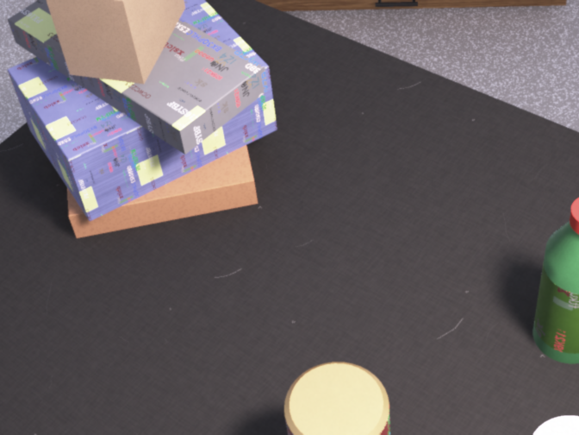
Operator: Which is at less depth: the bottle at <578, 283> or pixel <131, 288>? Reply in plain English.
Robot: Between the bottle at <578, 283> and pixel <131, 288>, the one more in the foreground is the bottle at <578, 283>.
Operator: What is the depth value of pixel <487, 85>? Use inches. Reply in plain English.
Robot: The camera sees pixel <487, 85> at a depth of 94.4 inches.
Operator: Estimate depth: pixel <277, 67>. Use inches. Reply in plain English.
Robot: Pixel <277, 67> sits 44.9 inches from the camera.
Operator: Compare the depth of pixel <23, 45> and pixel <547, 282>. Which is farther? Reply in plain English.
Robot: Comparing how far pixel <23, 45> and pixel <547, 282> are from the camera, the farther is pixel <23, 45>.
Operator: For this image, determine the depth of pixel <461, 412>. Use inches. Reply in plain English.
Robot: The camera's distance to pixel <461, 412> comes out to 33.1 inches.
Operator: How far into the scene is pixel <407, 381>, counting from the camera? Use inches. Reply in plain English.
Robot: In this image, the depth of pixel <407, 381> is roughly 34.1 inches.
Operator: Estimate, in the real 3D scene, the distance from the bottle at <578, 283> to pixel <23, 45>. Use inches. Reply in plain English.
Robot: Taking depth into account, the bottle at <578, 283> and pixel <23, 45> are 22.4 inches apart.
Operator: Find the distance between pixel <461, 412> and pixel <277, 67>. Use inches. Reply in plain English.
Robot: The distance separating pixel <461, 412> and pixel <277, 67> is roughly 18.3 inches.
